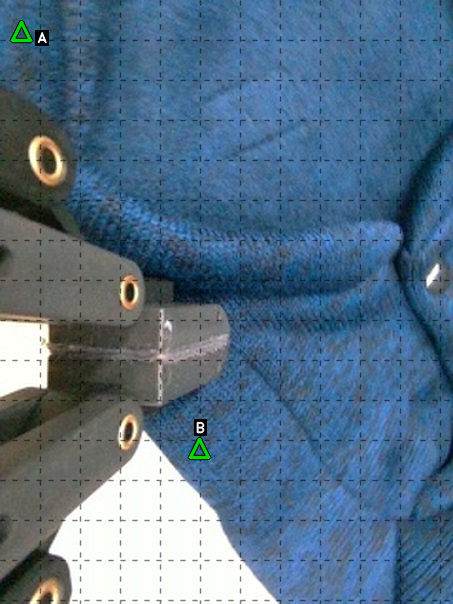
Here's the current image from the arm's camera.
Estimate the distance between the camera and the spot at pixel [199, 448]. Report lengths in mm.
It's about 115 mm away.
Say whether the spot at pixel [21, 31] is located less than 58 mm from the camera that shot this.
no
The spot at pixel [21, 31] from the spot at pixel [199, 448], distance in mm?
That's roughly 111 mm.
